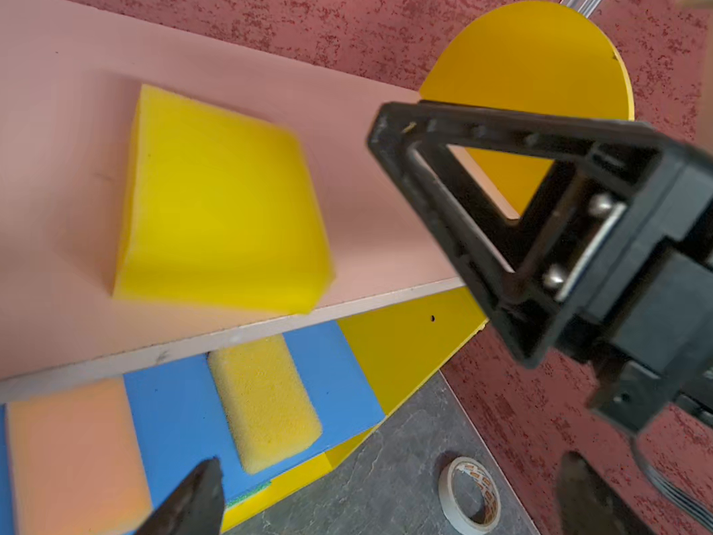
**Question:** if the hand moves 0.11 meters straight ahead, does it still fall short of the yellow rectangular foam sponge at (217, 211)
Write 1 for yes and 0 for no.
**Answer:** 0

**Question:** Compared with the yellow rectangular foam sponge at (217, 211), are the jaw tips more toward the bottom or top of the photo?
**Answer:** bottom

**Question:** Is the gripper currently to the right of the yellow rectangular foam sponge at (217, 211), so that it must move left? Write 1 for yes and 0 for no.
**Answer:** 1

